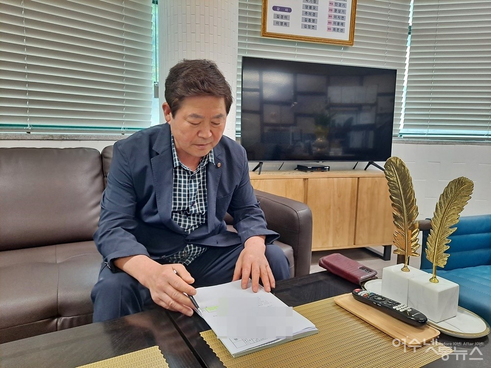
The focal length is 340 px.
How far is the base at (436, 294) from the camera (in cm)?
83.2
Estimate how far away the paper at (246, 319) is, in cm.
83.9
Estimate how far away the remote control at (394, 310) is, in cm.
84.0
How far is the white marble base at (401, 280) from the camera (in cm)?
90.3
